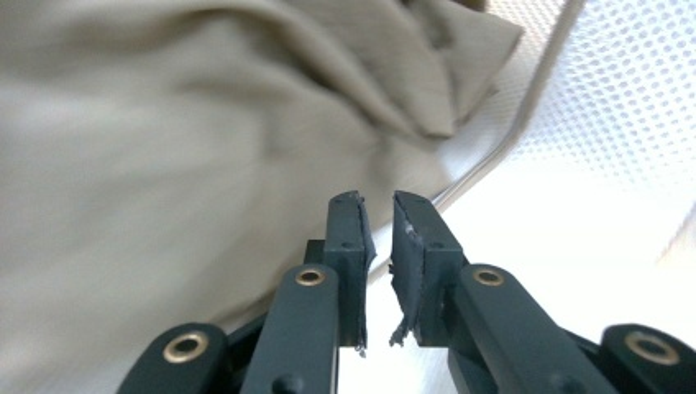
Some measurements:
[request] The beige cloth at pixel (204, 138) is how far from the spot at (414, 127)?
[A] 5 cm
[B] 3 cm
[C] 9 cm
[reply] C
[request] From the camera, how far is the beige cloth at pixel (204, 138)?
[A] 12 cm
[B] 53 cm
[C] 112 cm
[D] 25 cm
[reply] A
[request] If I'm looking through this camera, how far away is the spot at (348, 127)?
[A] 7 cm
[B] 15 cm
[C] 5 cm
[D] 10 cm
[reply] B
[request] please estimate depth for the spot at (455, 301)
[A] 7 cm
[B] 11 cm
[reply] A
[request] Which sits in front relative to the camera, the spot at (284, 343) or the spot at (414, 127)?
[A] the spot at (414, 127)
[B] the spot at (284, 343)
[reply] B
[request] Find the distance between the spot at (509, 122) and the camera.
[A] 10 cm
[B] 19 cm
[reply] B
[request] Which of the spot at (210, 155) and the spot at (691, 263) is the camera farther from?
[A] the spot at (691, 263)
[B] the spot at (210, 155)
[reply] A
